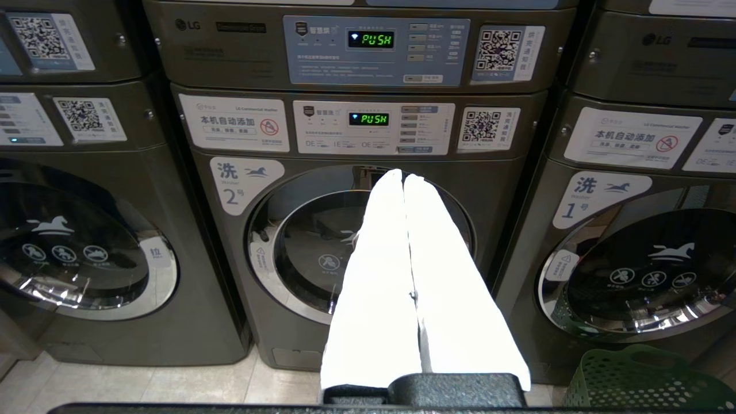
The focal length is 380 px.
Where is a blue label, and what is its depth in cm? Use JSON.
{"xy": [346, 50], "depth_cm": 59.1}
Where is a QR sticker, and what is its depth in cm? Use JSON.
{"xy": [499, 41], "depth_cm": 59.1}
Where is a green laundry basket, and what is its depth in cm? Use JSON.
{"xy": [640, 377], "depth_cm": 103.2}
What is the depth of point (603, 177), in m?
0.72
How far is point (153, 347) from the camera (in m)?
1.19
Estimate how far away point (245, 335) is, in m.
1.26
